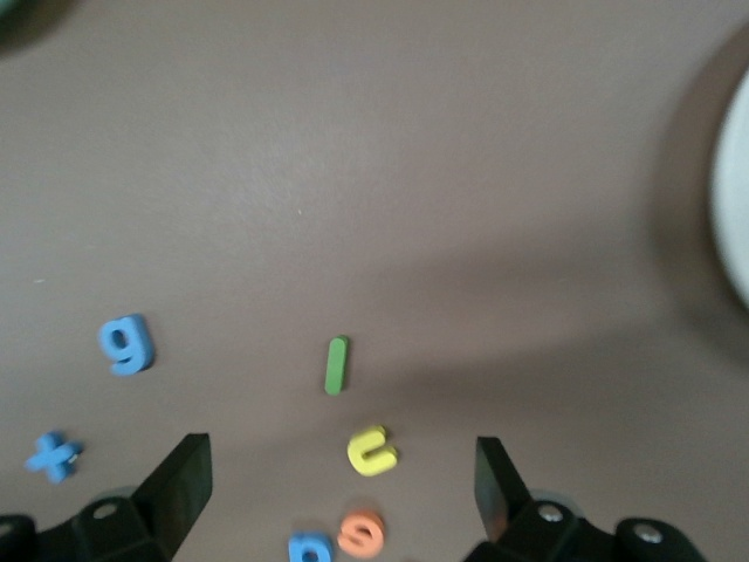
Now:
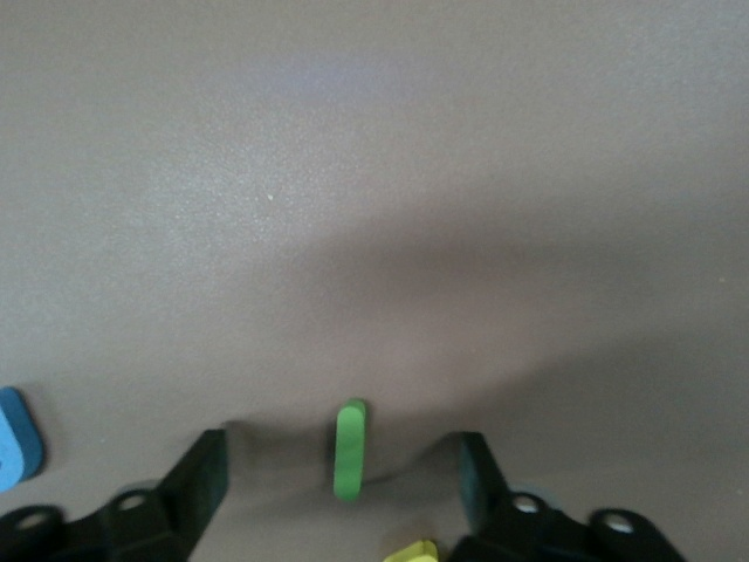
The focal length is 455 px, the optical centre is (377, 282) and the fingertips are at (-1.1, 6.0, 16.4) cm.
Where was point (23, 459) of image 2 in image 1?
[143, 356]
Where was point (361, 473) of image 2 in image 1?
[342, 378]
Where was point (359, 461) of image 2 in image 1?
[341, 372]
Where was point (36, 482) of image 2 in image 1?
[148, 372]
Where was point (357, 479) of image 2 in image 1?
[339, 381]
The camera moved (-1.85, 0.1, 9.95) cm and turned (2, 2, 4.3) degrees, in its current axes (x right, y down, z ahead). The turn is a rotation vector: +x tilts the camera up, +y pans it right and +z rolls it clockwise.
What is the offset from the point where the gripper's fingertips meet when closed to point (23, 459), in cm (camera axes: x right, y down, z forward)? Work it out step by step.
Match in image 1: (143, 356)
Lens distortion: small
Without the rotation = (143, 356) rotated by (-2, -2, -4.3) degrees = (128, 392)
Parallax in x = 128 - 23 = 105 px
Pixels from centre = 128 - 377 = -249 px
Depth = (focal length * move right - pixels from centre * move ahead) / parallax = (455 * (-1.85) - (-249) * 9.95) / 105 = (-841.75 - (-2477.55)) / 105 = 1635.8 / 105 = 15.6 cm
Right of the camera: about -12.3 cm
Down from the camera: about 6.1 cm
From the fingertips = (right, down, depth) - fingertips = (-12.3, 6.1, 15.6) - (-1.1, 6.0, 16.4) = (-11.2, 0.1, -0.8) cm
Between the fingers? no
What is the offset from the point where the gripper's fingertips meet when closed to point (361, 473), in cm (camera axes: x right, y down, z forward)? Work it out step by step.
Match in image 1: (342, 378)
Lens distortion: small
Without the rotation = (342, 378) rotated by (-2, -2, -4.3) degrees = (334, 398)
Parallax in y = 398 - 473 = -75 px
Pixels from centre = 398 - 282 = 116 px
Depth = (focal length * move down - pixels from centre * move ahead) / parallax = (455 * 0.1 - 116 * 9.95) / (-75) = (45.5 - 1154.2) / (-75) = -1108.7 / (-75) = 14.8 cm
Right of the camera = (x - centre x) * depth / focal length = (361 - 377) * 14.8 / 455 = -0.5 cm
Down from the camera = (y - centre y) * depth / focal length = (473 - 282) * 14.8 / 455 = 6.2 cm
From the fingertips = (right, down, depth) - fingertips = (-0.5, 6.2, 14.8) - (-1.1, 6.0, 16.4) = (0.6, 0.2, -1.6) cm
Between the fingers? yes
